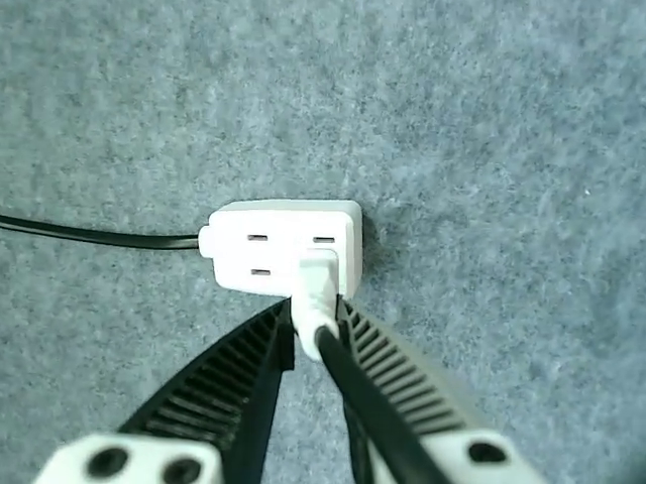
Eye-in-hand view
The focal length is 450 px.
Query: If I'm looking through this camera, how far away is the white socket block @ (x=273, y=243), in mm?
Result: 148
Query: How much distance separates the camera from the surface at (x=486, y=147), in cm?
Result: 14.3
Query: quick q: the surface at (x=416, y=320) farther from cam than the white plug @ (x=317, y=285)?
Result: yep
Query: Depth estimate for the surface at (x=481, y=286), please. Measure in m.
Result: 0.158
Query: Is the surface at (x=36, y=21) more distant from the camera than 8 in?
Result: nope
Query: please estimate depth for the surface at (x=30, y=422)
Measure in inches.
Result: 8.7
